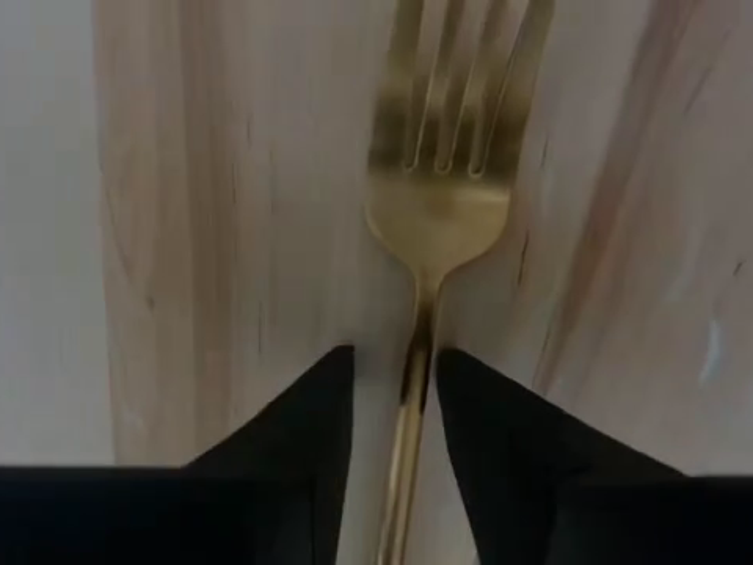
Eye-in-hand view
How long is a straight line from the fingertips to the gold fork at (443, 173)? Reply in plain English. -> The Euclidean distance from the gripper fingertips to the gold fork at (443, 173) is 4.4 cm.
